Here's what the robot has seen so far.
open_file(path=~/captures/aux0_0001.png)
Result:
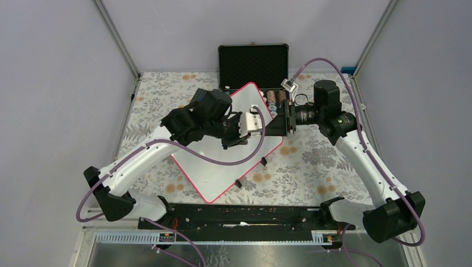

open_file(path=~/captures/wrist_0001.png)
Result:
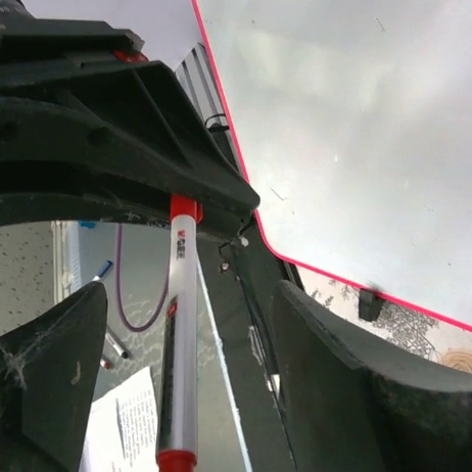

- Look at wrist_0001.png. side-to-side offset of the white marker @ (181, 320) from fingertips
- Left by 0.002 metres.
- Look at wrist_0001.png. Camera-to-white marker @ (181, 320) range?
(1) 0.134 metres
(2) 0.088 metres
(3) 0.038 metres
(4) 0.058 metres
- (1) 0.134 metres
